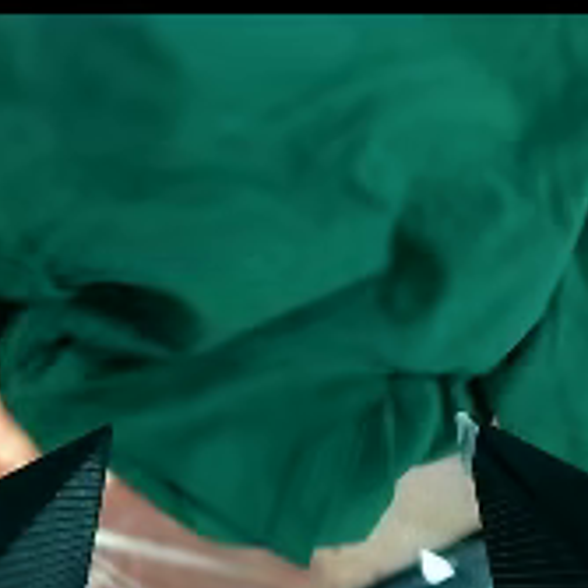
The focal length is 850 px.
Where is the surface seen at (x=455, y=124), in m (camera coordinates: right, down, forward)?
(0.084, -0.088, 0.443)

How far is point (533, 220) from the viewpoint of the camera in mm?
480

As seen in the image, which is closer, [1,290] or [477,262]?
[1,290]

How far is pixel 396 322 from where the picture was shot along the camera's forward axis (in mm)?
419

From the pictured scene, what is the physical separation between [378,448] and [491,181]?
15.7 centimetres

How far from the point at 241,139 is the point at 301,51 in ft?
0.160

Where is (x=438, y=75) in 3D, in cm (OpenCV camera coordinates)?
(7.2, -11.0, 42.9)

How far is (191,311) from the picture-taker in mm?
342

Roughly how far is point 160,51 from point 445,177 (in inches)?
6.86

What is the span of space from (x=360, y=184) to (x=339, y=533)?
0.176 meters

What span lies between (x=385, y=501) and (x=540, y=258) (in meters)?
0.162

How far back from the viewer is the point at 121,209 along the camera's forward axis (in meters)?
0.327

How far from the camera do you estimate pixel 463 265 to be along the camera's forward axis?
0.443 metres

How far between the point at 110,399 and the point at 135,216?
7.3 cm

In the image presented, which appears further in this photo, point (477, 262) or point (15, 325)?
point (477, 262)

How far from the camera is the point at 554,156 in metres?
0.491

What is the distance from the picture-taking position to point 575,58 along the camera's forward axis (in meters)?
0.496

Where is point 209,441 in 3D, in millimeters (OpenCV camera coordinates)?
(-37, 65, 369)

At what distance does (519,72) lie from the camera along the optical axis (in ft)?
1.546

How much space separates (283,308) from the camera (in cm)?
37.5
